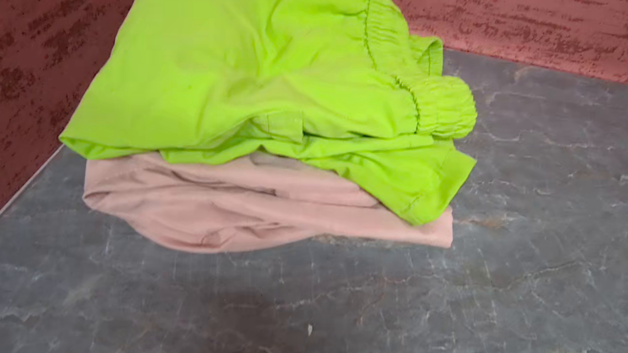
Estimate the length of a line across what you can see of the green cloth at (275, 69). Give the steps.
Physical size ≈ 25.5 cm
Endpoints: (116, 37), (475, 110)
Size in pixels = √((475 - 116)² + (110 - 37)²) = 366 px
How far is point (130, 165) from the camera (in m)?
0.22
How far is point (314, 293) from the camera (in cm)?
22.5
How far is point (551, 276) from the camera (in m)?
0.25
